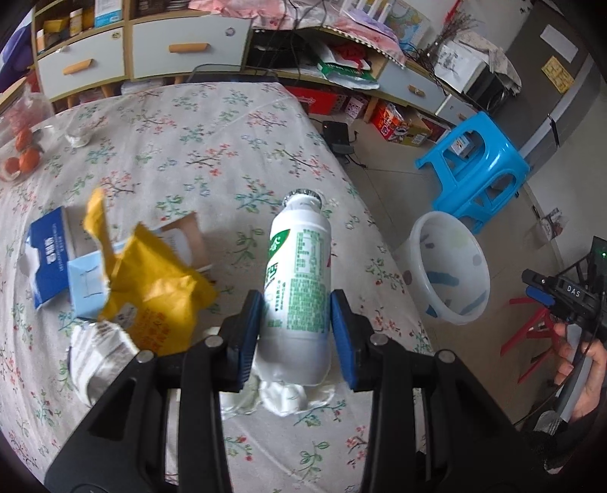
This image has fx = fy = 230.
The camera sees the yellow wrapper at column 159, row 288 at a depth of thirteen centimetres.
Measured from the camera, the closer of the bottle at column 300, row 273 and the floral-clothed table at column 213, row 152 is the bottle.
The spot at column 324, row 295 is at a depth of eleven centimetres.
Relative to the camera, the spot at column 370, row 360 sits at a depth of seven centimetres.
